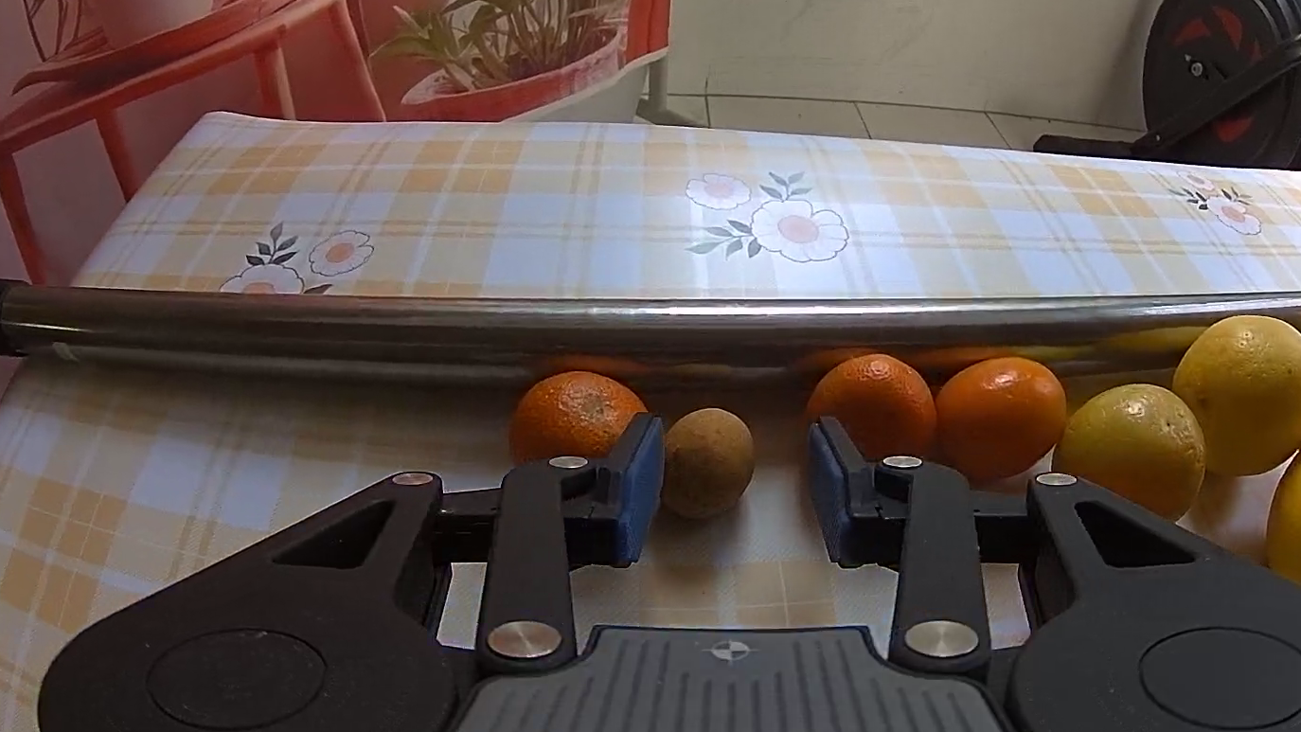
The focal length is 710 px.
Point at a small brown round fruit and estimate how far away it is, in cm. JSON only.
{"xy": [706, 464], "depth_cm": 17.2}
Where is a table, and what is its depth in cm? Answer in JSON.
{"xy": [555, 200], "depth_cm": 28.4}
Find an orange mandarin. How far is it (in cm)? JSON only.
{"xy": [574, 414], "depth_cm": 16.5}
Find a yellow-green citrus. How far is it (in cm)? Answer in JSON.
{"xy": [1132, 453], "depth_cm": 16.2}
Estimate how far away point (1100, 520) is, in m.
0.081
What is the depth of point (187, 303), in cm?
18.1
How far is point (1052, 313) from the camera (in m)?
0.214
